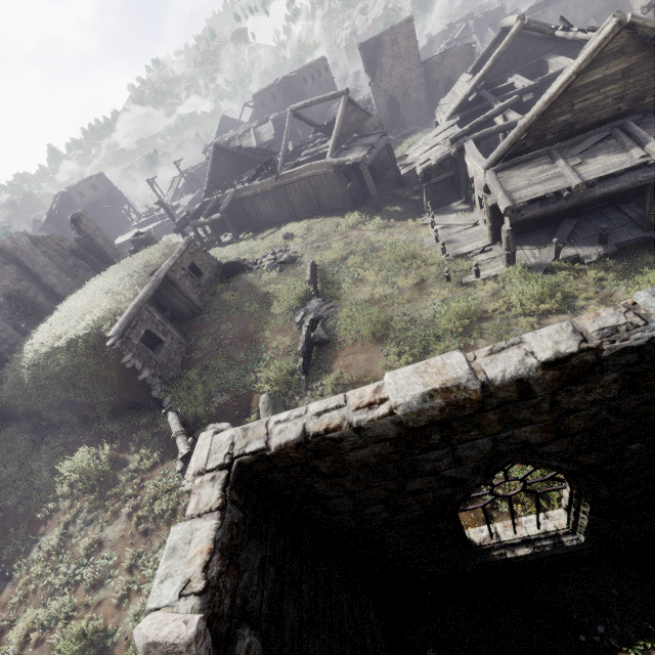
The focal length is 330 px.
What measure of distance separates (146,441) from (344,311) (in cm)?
855

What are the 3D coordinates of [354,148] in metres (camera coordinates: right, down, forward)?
(1.79, -11.81, 21.66)

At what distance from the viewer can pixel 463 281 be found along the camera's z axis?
45.4 ft

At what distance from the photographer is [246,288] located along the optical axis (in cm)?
1722

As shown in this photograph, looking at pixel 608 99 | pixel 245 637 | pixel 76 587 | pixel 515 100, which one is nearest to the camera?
pixel 245 637

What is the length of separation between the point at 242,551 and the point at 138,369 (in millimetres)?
10128

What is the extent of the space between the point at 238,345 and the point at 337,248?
8199 millimetres

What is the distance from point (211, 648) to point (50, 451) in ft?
41.3

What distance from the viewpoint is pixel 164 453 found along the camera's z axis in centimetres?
1025

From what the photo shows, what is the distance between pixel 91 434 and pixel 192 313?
6499 millimetres

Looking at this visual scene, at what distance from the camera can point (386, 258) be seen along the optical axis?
16.7 metres

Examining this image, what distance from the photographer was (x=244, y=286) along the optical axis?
57.1ft

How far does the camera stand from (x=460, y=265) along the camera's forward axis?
48.1ft

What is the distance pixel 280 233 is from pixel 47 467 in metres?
18.1

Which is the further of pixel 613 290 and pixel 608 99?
pixel 608 99

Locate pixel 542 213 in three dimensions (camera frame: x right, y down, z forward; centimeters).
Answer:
(779, -412, 1184)

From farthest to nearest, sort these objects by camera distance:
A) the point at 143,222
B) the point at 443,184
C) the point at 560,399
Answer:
the point at 143,222 > the point at 443,184 > the point at 560,399

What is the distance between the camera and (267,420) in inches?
133

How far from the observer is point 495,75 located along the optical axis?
866 inches

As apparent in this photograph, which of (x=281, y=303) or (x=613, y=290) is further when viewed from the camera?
(x=281, y=303)

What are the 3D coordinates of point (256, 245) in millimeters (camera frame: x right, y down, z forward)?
(-4982, -5770, 22938)

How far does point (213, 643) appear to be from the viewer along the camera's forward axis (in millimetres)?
2281

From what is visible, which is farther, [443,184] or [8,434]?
[443,184]
